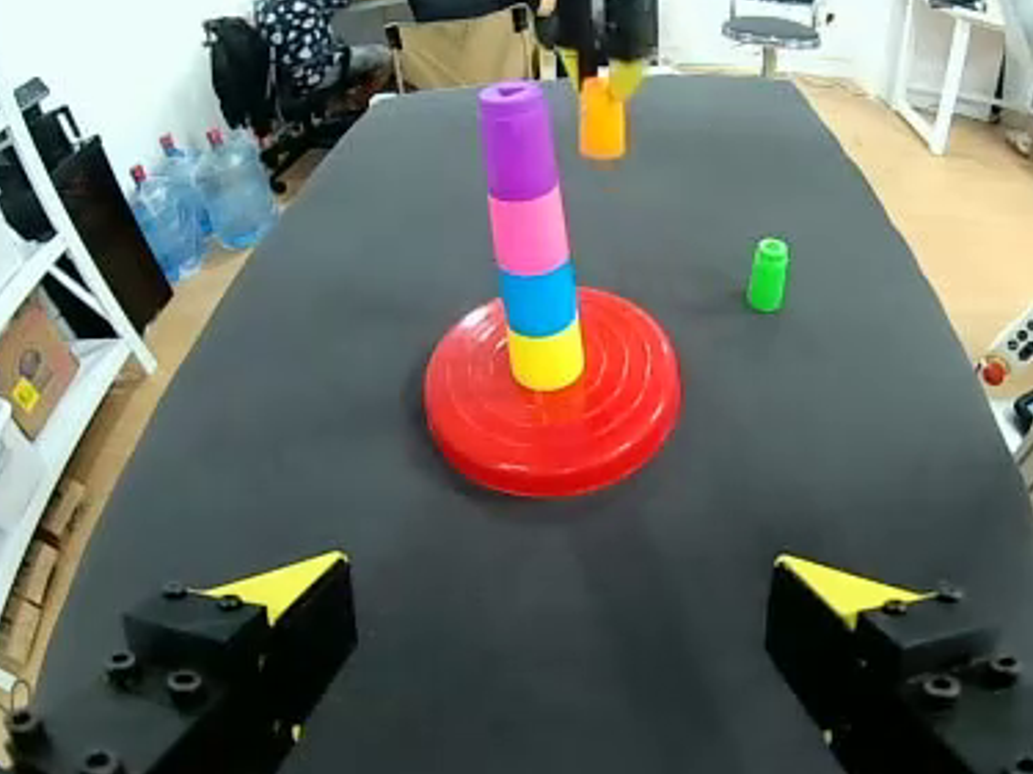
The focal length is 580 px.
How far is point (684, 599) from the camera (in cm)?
28.5
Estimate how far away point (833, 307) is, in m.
0.437
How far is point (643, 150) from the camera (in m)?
0.653
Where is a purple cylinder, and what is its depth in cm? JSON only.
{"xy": [510, 108], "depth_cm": 25.1}
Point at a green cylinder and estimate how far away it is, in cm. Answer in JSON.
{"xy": [767, 279], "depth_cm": 42.0}
